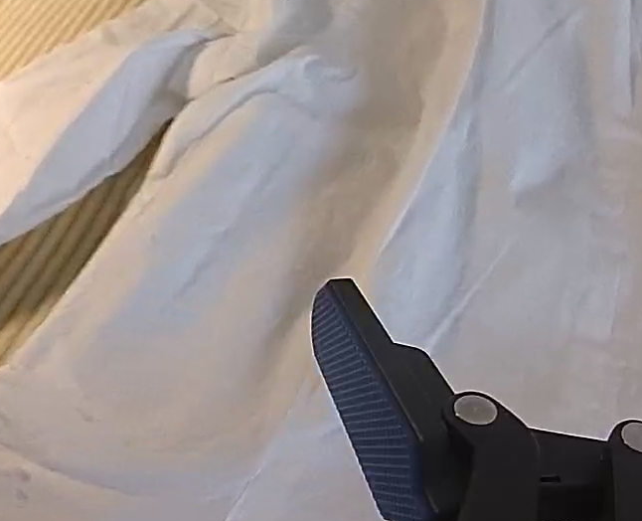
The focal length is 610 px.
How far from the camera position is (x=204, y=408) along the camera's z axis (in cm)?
20.1

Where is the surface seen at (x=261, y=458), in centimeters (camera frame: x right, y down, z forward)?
(-1.6, 6.5, 19.4)

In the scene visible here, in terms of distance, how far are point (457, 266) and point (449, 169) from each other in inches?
1.37

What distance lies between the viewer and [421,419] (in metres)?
0.082

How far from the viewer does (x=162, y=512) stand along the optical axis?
0.188 m

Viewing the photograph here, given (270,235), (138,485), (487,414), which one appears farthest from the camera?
(270,235)

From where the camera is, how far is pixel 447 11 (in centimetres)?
26.4

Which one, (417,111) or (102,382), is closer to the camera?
(102,382)

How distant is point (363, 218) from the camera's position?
0.745 ft

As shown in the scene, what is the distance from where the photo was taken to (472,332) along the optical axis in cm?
20.6

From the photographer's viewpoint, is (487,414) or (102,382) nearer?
(487,414)

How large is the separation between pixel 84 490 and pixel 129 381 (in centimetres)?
4.3

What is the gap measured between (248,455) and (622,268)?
0.145m

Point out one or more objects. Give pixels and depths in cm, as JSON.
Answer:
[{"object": "white long-sleeved shirt", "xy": [531, 145], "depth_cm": 22.4}]

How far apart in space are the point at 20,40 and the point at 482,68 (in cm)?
24.7

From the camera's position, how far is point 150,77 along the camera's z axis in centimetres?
25.3

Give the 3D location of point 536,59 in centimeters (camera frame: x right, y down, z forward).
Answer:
(9.3, -7.6, 23.5)

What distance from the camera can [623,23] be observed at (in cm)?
24.8
